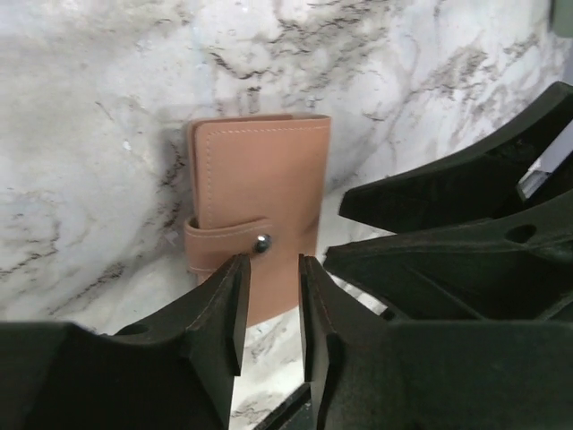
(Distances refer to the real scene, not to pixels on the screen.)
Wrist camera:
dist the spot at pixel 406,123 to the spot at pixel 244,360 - 20.4 cm.
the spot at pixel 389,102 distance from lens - 24.0 cm.
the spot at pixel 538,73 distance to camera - 43.9 cm.
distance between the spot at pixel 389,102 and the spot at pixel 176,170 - 15.8 cm.
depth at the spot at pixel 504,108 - 39.5 cm.
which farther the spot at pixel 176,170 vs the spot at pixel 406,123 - The spot at pixel 406,123.
